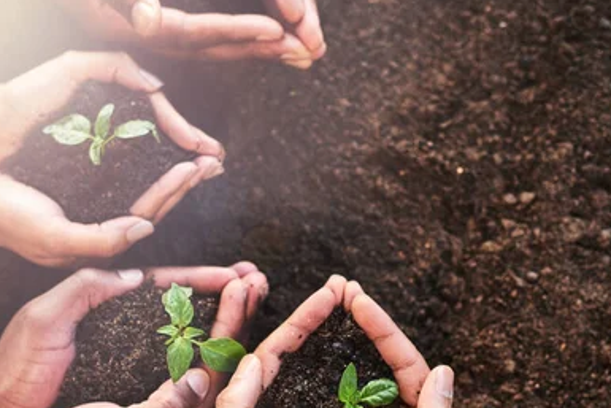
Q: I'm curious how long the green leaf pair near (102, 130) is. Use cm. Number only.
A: 6.3
